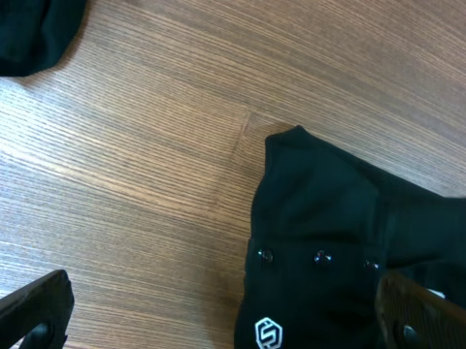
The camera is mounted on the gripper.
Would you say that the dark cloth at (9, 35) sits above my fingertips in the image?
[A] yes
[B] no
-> [A]
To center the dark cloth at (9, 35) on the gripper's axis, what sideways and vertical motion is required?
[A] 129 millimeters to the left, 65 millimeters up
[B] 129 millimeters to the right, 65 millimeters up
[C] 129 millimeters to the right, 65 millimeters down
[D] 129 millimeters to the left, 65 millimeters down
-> [A]
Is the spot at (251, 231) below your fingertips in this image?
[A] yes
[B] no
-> [B]
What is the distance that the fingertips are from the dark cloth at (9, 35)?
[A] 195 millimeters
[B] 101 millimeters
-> [A]
